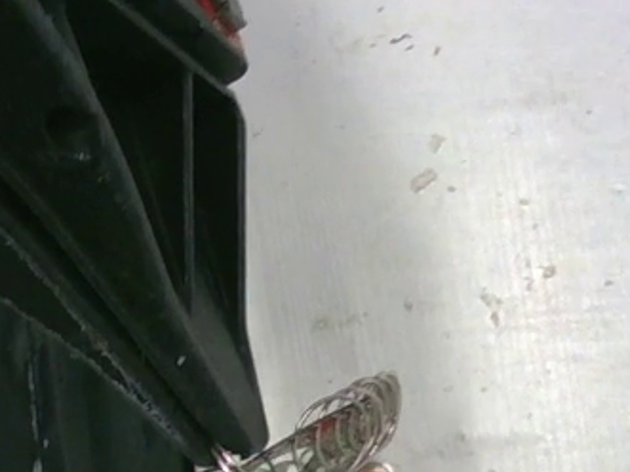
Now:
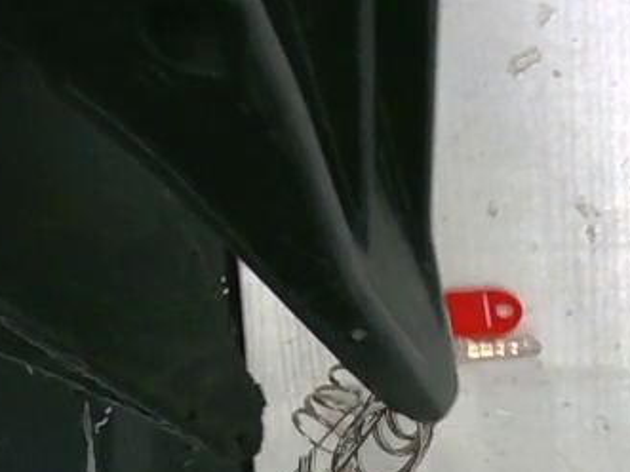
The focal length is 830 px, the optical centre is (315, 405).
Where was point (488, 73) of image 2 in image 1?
[393, 192]
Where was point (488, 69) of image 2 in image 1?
[393, 188]
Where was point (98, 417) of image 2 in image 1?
out of view
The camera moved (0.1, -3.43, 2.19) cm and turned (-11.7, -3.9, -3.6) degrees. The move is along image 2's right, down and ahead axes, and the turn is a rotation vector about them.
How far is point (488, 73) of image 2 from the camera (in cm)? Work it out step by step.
In image 1: (393, 192)
Lens distortion: small
With the camera's turn undone = (393, 192) rotated by (11.7, 3.9, 3.6) degrees = (479, 3)
Disparity in y = 3 - 73 = -70 px
Pixels from centre = 3 - 405 = -402 px
Depth = (focal length × move down - pixels from centre × move ahead) / disparity = (830 × (-3.43) - (-402) × 2.19) / (-70) = (-2846.9 - (-880.38)) / (-70) = -1966.52 / (-70) = 28.1 cm
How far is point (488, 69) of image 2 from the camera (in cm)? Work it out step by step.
In image 1: (393, 188)
Lens distortion: small
With the camera's turn undone = (393, 188) rotated by (11.7, 3.9, 3.6) degrees = (480, -1)
Disparity in y = -1 - 69 = -70 px
Pixels from centre = -1 - 405 = -406 px
Depth = (focal length × move down - pixels from centre × move ahead) / disparity = (830 × (-3.43) - (-406) × 2.19) / (-70) = (-2846.9 - (-889.14)) / (-70) = -1957.76 / (-70) = 28.0 cm
